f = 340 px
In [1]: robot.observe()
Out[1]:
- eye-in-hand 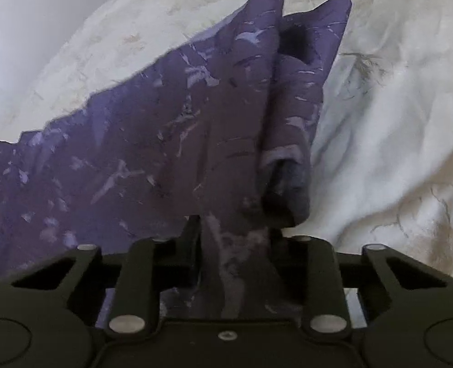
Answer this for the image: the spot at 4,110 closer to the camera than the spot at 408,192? no
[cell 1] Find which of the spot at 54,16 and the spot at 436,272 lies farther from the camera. Out of the spot at 54,16 and the spot at 436,272, the one further from the camera is the spot at 54,16.
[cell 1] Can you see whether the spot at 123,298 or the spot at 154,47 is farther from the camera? For the spot at 123,298 versus the spot at 154,47, the deeper object is the spot at 154,47.
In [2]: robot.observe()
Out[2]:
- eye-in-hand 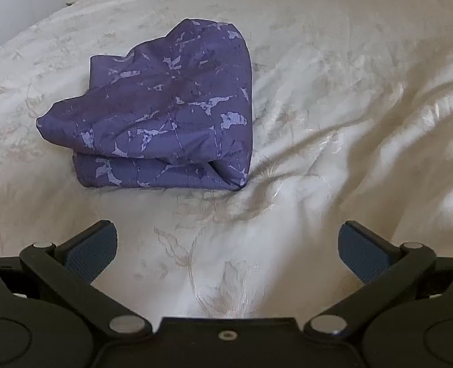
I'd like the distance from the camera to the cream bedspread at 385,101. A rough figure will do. The cream bedspread at 385,101 lies at roughly 393 millimetres from the camera.
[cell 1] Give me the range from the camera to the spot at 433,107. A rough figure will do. The camera sees the spot at 433,107 at a depth of 162 millimetres.
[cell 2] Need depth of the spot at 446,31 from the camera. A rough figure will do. The depth of the spot at 446,31 is 505 millimetres.
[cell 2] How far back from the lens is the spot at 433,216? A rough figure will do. The distance between the lens and the spot at 433,216 is 212 millimetres.
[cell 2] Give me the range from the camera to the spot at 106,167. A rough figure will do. Seen from the camera, the spot at 106,167 lies at a depth of 360 millimetres.
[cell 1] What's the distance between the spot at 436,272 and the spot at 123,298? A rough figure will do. The Euclidean distance from the spot at 436,272 to the spot at 123,298 measures 74 millimetres.
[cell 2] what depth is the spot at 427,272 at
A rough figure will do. Seen from the camera, the spot at 427,272 lies at a depth of 75 millimetres.
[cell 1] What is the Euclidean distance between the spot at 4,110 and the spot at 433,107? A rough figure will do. The straight-line distance between the spot at 4,110 and the spot at 433,107 is 1533 millimetres.
